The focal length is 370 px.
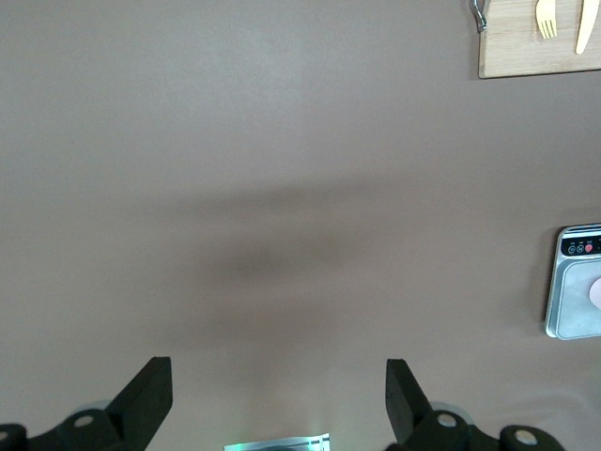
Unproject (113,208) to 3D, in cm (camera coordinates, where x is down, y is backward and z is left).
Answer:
(-3.1, -52.1, 27.4)

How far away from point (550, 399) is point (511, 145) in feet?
1.675

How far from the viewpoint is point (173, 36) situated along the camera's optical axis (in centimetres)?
46.5

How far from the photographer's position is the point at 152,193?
20.45 inches

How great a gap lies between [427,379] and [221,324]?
38.5 cm

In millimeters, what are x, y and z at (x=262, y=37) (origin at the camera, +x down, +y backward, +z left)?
(-252, -475, 54)

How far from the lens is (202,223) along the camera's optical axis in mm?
539

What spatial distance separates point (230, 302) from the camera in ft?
1.900

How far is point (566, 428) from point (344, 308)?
549 mm

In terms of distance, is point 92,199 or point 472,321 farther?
point 472,321

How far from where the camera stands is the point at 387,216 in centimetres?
56.1

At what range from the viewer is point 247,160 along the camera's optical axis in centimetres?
51.8

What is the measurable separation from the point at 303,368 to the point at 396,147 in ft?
1.301

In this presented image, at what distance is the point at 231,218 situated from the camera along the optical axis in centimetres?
54.0

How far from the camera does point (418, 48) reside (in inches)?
19.50

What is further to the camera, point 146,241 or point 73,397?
point 73,397

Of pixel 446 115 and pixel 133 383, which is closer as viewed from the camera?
pixel 133 383
